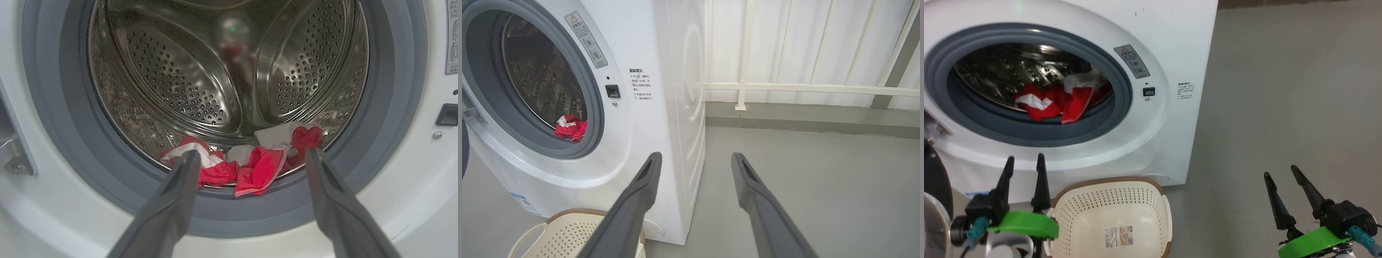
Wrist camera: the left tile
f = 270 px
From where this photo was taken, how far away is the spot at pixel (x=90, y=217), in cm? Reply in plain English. Relative to the camera, the spot at pixel (x=90, y=217) sits at a depth of 29.9 cm.
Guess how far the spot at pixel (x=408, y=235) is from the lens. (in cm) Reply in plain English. Relative to the camera, the spot at pixel (x=408, y=235) sits at a depth of 28.5 cm.
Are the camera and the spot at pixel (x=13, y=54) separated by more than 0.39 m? no
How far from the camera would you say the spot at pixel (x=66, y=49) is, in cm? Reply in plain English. From where the picture was taken, the spot at pixel (x=66, y=49) is about 21.7 cm away.
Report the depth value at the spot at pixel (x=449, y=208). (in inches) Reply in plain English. From where the picture was taken, the spot at pixel (x=449, y=208) is about 10.4 in away.
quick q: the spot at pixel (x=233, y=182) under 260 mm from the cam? no
